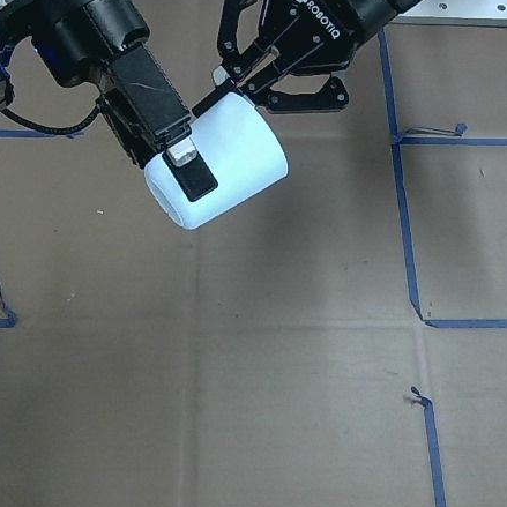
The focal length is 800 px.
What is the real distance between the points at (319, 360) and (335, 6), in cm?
40.1
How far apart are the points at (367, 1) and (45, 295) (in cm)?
48.8
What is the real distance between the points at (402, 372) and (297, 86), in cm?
38.8
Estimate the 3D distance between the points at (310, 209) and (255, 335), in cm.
16.6
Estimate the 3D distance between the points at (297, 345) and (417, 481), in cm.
17.7
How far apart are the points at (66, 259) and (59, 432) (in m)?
0.19
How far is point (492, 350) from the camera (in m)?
0.86
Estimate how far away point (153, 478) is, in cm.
77.4
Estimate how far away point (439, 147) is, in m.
0.98
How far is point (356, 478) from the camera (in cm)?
78.1
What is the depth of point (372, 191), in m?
0.95
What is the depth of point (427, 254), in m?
0.91
